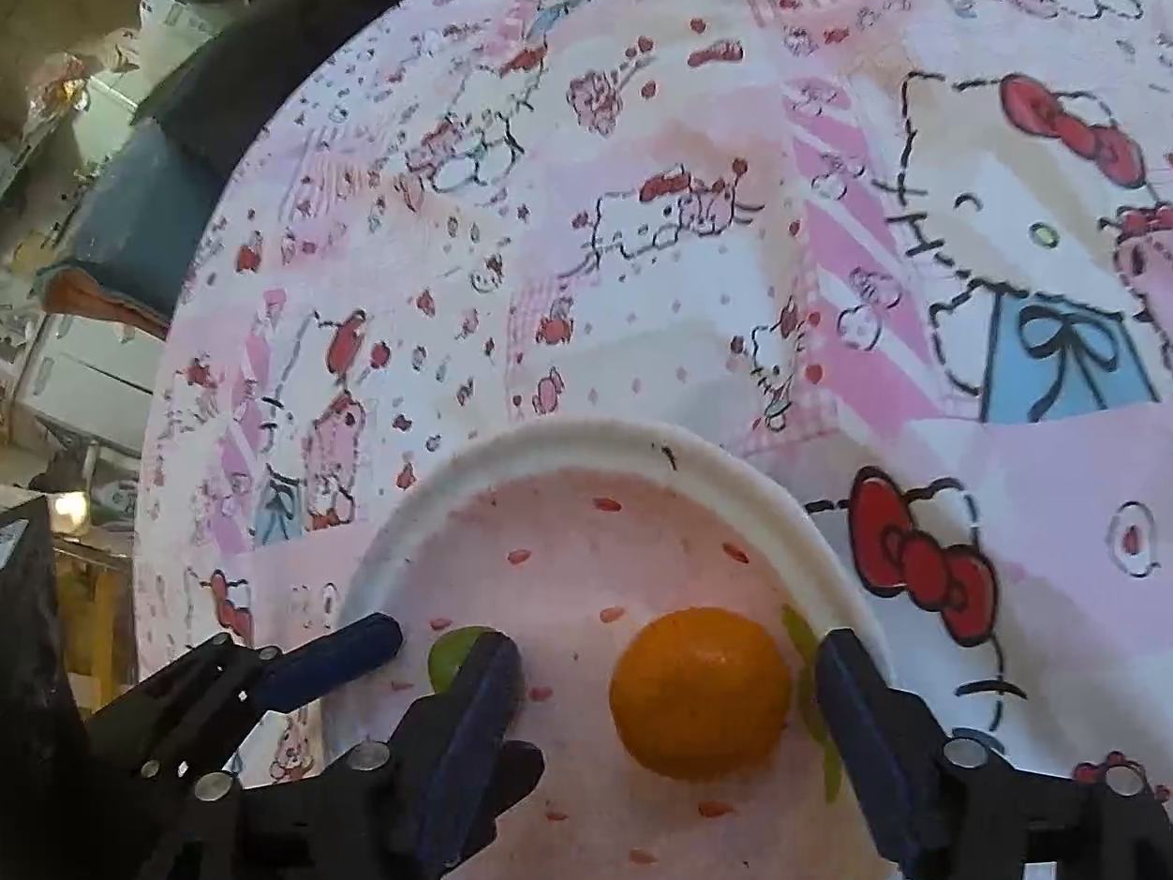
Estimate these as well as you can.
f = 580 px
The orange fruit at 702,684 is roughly 0.043 metres across.
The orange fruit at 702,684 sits 0.123 metres from the camera.
